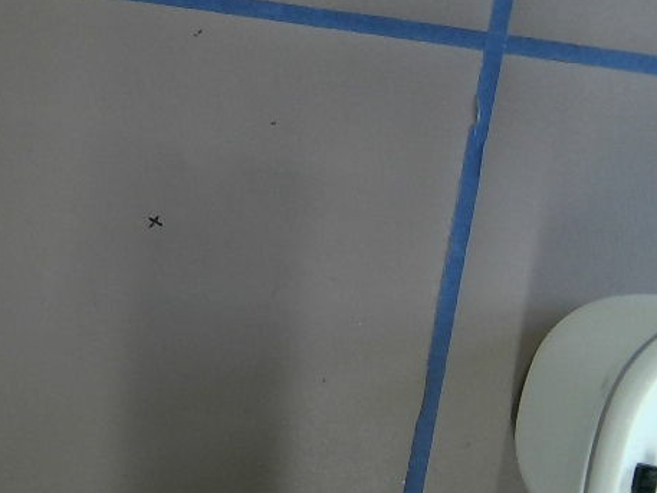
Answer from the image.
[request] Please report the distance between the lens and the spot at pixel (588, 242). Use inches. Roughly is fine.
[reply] 14
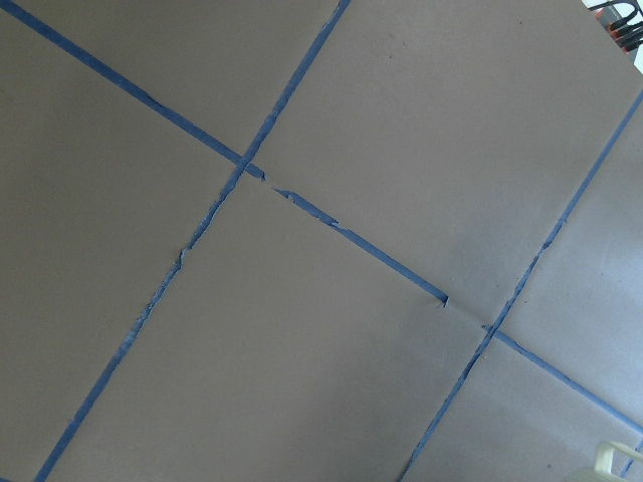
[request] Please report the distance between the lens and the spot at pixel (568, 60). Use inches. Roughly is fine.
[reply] 23
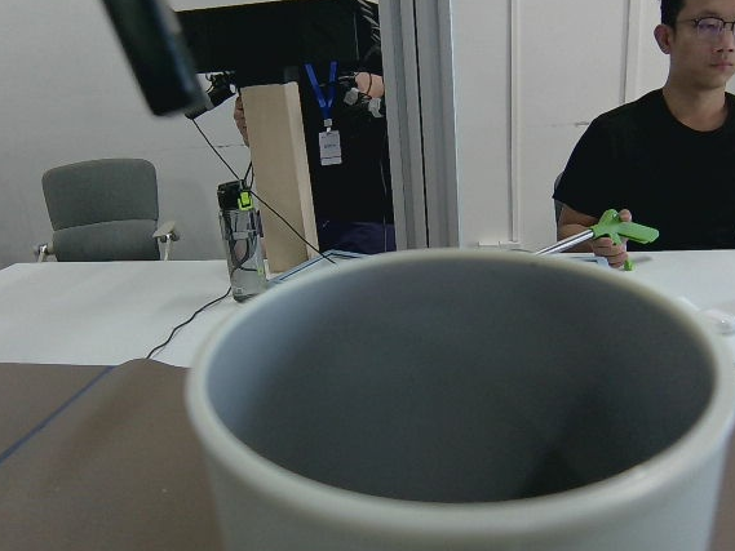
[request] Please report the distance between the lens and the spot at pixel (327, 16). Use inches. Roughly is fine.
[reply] 44
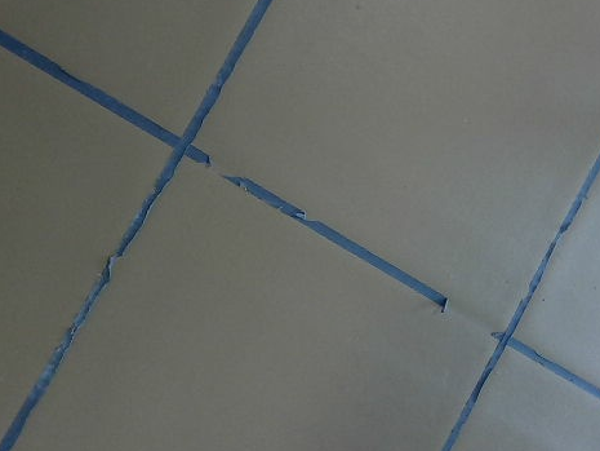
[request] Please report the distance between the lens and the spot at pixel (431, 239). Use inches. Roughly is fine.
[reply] 23
